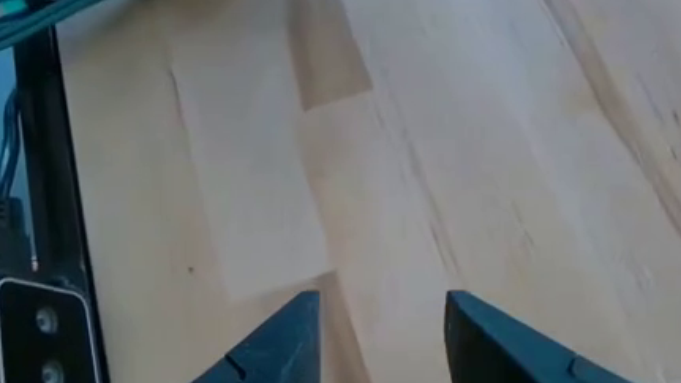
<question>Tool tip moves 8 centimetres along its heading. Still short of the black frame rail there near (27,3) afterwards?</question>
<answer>Yes.</answer>
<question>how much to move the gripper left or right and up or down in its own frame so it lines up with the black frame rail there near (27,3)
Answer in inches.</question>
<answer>left 6; up 3</answer>
